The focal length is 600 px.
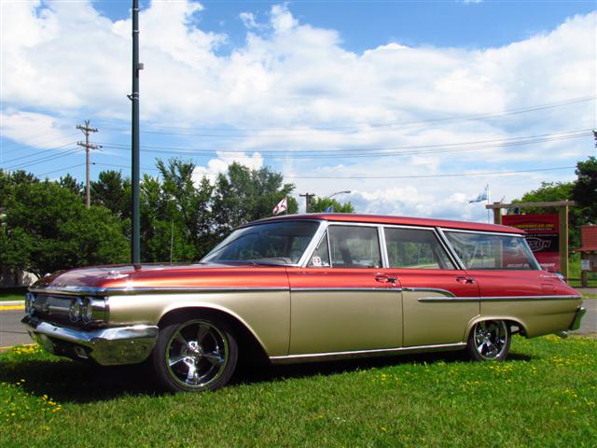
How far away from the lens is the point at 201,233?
6469cm

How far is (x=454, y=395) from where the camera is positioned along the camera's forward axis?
4.79 meters

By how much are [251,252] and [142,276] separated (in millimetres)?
1499

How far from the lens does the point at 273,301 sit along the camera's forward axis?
5.07 m

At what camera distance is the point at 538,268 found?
7348 millimetres

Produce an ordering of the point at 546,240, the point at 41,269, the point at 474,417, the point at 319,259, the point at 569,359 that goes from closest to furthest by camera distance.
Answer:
1. the point at 474,417
2. the point at 319,259
3. the point at 569,359
4. the point at 546,240
5. the point at 41,269

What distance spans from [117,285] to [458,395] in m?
2.77

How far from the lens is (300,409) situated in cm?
426

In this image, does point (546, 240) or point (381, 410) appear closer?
point (381, 410)

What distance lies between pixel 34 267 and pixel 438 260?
1342 inches

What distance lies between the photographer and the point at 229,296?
4.89 metres

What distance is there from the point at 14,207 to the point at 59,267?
4.64 m

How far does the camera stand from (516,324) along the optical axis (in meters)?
6.83

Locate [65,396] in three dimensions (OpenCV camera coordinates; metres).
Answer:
(-1.79, 1.33, 4.65)

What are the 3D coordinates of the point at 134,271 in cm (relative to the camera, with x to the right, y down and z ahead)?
(-127, 37, 470)

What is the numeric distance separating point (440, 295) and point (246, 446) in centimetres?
324

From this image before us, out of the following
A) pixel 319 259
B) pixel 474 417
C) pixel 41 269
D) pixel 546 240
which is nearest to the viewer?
pixel 474 417

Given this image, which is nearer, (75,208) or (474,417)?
(474,417)

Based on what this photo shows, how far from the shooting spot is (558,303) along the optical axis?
714cm

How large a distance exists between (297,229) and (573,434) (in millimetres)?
2946

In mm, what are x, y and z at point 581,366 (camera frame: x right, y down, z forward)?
(3027, 1521, 6457)

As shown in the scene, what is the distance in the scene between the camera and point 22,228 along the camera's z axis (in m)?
35.4

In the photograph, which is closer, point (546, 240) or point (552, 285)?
point (552, 285)
